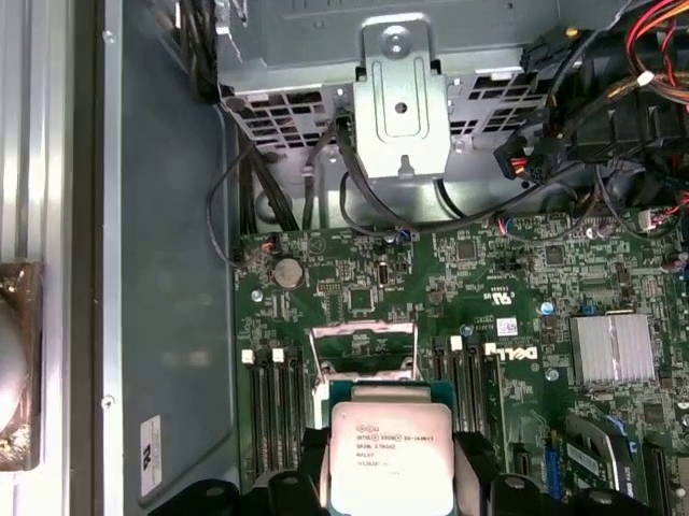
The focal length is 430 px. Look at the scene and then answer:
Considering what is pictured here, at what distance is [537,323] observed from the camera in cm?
28.3

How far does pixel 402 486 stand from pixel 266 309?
17.5 centimetres

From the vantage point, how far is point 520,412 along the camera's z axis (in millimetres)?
279

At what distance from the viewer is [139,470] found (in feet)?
0.567

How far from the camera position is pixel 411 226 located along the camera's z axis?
10.56 inches

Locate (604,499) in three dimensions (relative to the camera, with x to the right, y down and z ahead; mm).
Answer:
(60, 54, 96)

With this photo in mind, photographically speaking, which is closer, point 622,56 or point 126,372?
point 126,372

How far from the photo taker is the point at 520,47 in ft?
0.715

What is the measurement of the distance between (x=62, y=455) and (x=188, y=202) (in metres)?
0.137

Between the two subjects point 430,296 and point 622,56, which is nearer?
point 622,56

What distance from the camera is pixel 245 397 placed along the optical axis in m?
0.290

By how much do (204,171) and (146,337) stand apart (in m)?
0.118

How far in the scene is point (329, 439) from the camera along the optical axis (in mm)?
146

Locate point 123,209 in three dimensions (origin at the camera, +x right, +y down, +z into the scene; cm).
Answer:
(-8.1, -2.0, 15.5)

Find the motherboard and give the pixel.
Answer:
(517, 269)

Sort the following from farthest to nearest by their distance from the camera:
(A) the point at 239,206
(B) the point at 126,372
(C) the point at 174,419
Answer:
(A) the point at 239,206 > (C) the point at 174,419 > (B) the point at 126,372

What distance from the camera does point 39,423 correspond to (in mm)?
146

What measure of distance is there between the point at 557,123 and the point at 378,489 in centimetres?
19.0
